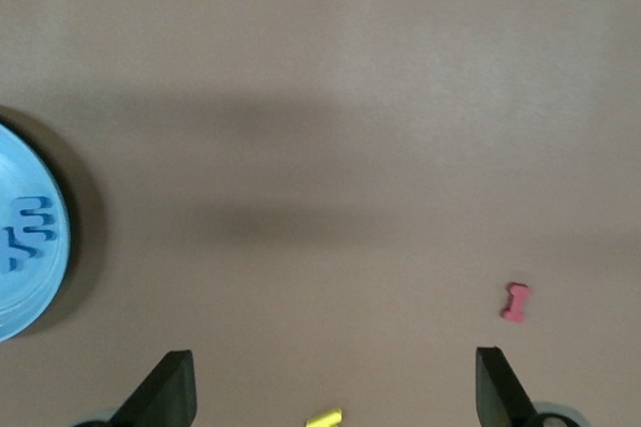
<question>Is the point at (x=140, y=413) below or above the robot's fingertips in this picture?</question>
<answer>below</answer>
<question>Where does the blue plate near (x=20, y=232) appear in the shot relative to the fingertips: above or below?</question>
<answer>above</answer>
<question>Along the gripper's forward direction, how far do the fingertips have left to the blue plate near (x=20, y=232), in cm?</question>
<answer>21.9 cm</answer>
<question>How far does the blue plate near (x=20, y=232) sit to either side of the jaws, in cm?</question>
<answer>left: 26.5 cm</answer>
